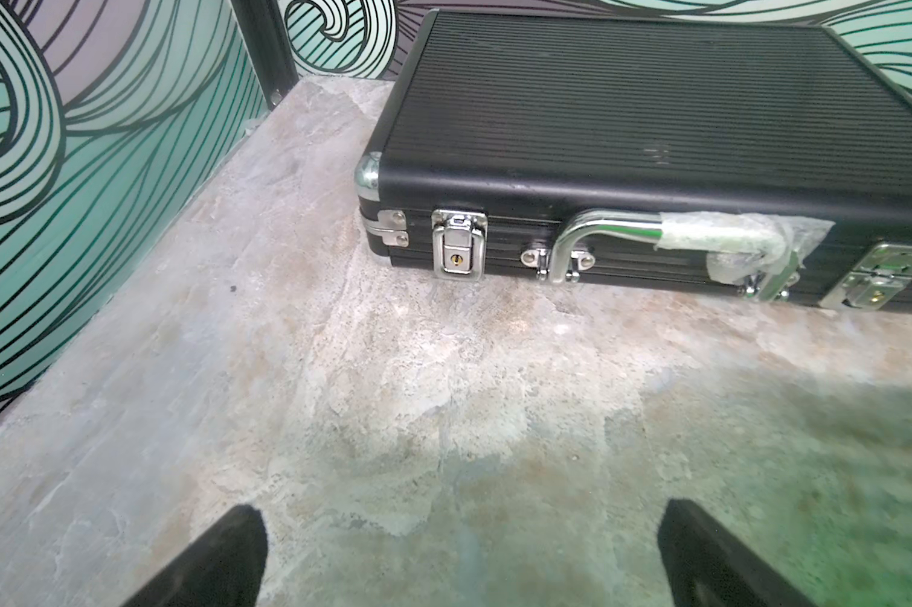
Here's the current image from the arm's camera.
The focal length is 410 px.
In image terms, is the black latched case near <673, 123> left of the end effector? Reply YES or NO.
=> NO
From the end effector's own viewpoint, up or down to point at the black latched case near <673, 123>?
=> up
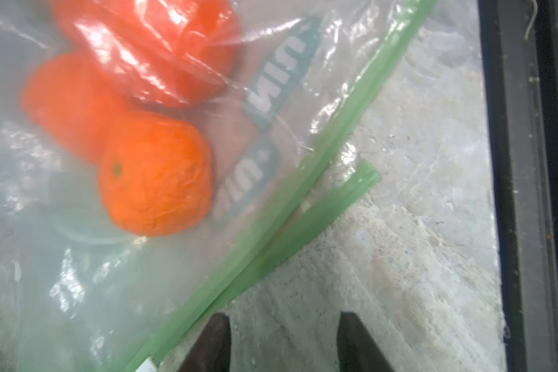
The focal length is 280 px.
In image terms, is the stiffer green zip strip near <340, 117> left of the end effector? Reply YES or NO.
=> NO
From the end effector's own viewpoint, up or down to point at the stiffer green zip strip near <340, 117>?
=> up
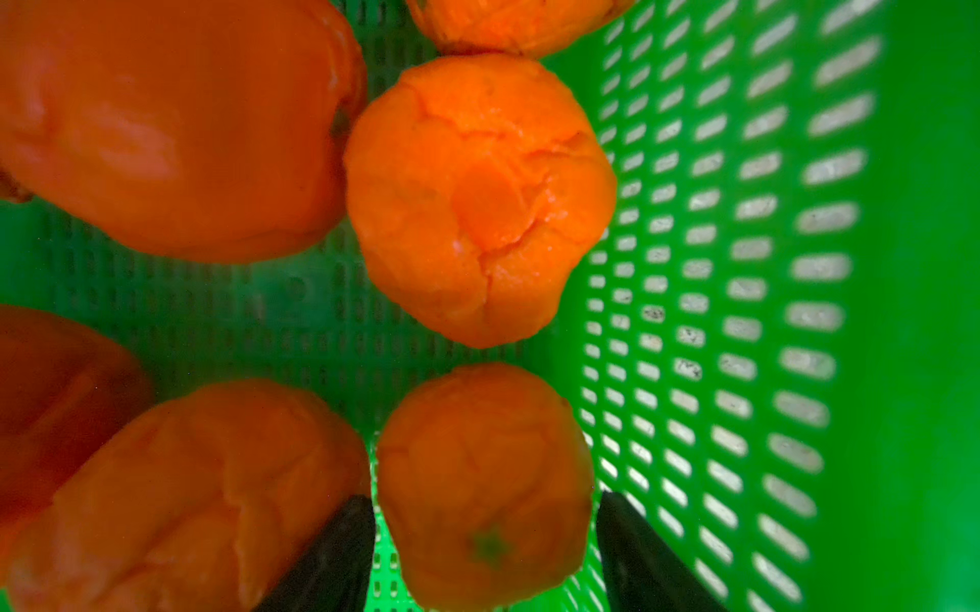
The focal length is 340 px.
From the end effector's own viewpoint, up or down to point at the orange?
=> up
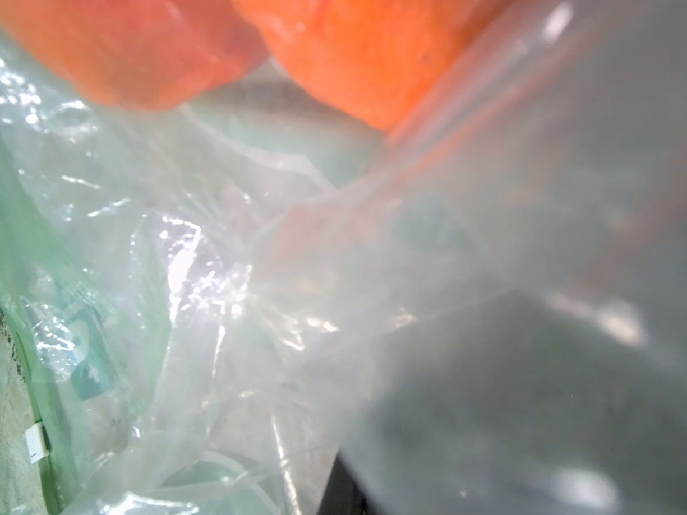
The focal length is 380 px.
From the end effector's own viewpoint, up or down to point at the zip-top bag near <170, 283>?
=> up
